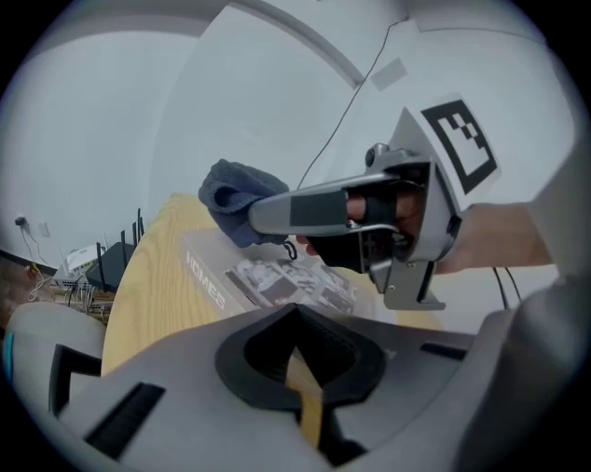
### How far away from the viewer does the spot at (184, 175) sit?
It's roughly 392 mm from the lens.

### camera to the spot at (341, 113) distance pls
517 mm.

### The spot at (309, 230) further away than the spot at (375, 137)?
no

### For this image, is the spot at (226, 237) less than 400 mm away from the camera?
yes

### Guess how far the spot at (340, 288) is from the lens.
It's 180 mm away.

